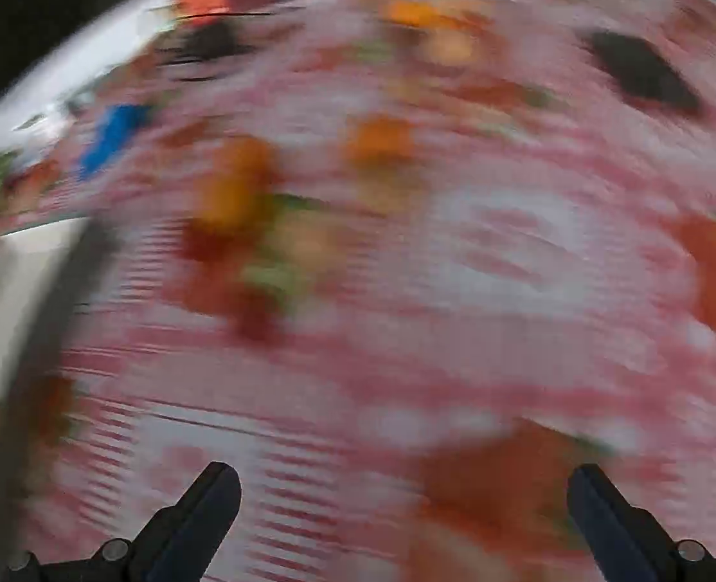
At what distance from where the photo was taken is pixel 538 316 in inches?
5.54

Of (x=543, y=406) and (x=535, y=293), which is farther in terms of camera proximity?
(x=535, y=293)

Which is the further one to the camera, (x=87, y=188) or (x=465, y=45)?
(x=87, y=188)

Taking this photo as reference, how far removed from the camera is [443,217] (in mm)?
179

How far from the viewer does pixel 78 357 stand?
7.69 inches

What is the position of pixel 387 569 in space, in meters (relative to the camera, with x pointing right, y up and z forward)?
(0.007, -0.087, 0.103)

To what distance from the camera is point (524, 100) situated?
0.226 metres

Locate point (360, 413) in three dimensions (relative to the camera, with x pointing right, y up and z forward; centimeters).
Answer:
(0.0, -4.3, 13.6)

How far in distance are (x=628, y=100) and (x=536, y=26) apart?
16.5 cm

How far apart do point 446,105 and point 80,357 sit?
0.275 meters

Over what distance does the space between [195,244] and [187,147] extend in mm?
127

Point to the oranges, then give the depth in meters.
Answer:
(235, 188), 0.190 meters

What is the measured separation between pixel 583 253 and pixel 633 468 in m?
0.093

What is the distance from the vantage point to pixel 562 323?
137mm

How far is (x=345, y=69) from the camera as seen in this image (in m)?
0.301

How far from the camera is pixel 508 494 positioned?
0.108 metres

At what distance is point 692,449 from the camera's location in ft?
0.316

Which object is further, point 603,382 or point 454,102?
point 454,102
